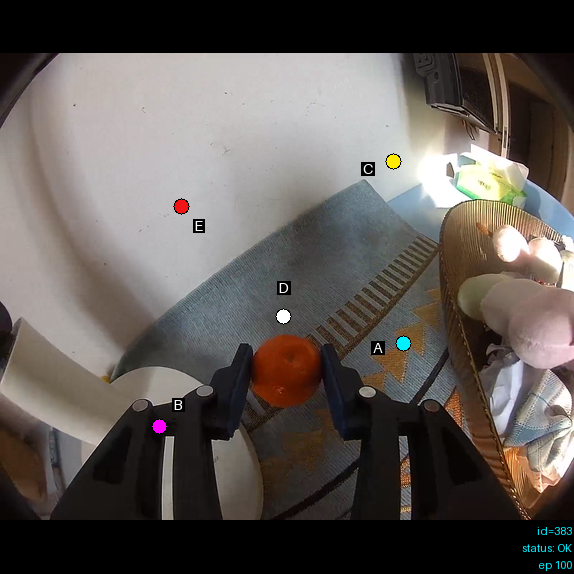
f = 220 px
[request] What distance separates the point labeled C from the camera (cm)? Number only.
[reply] 24.7
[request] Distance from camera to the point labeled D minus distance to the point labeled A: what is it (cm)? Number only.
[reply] 3.3
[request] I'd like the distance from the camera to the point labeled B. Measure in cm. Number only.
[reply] 6.2
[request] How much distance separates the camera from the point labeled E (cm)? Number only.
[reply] 13.4
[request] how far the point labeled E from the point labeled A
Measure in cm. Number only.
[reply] 18.6
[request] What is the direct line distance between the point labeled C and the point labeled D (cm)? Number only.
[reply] 27.0
